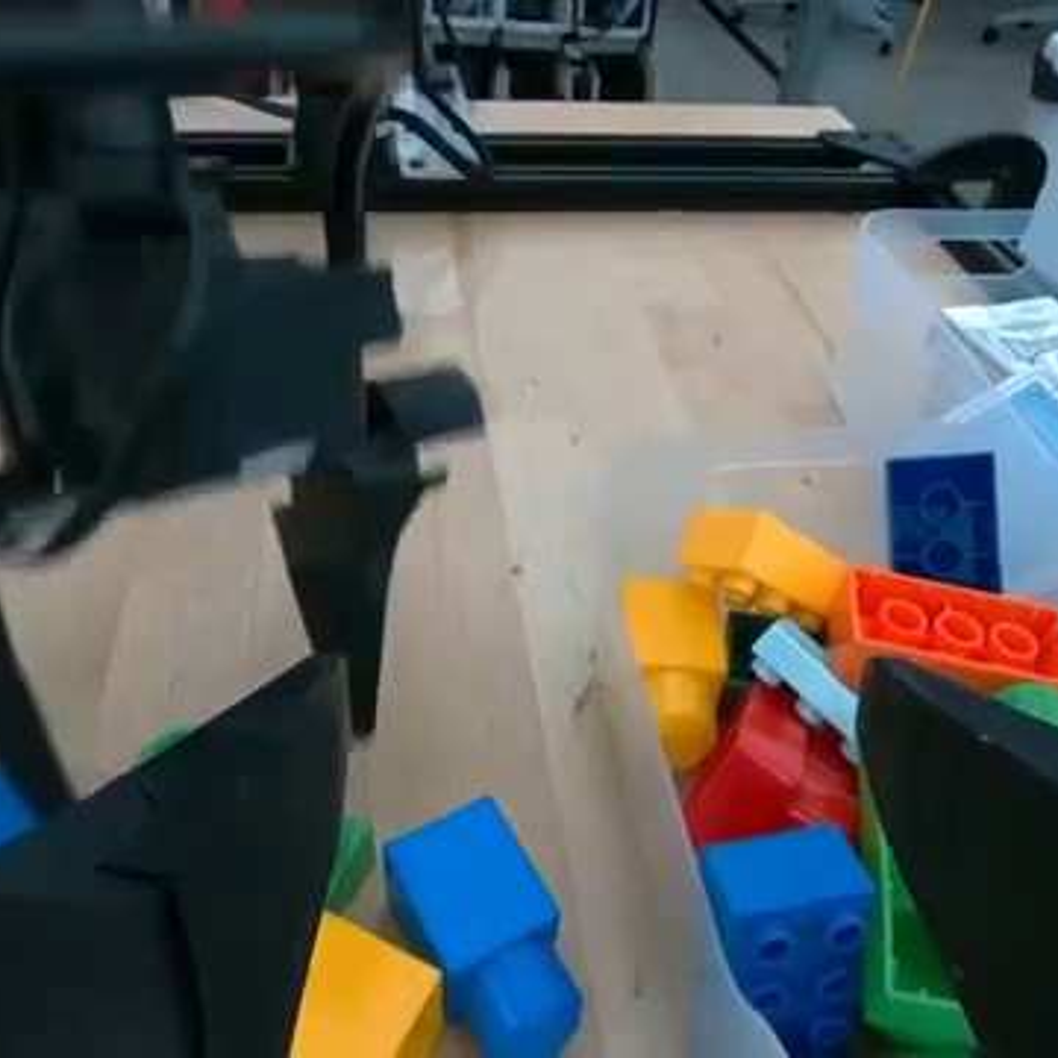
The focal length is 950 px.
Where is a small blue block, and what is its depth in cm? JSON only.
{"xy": [944, 509], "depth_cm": 30.0}
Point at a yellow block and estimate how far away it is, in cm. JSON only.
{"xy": [671, 612], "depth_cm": 29.2}
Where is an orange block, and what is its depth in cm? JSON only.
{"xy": [983, 636], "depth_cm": 27.2}
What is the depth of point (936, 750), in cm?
8.9
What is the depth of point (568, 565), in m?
0.358
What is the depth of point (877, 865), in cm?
21.5
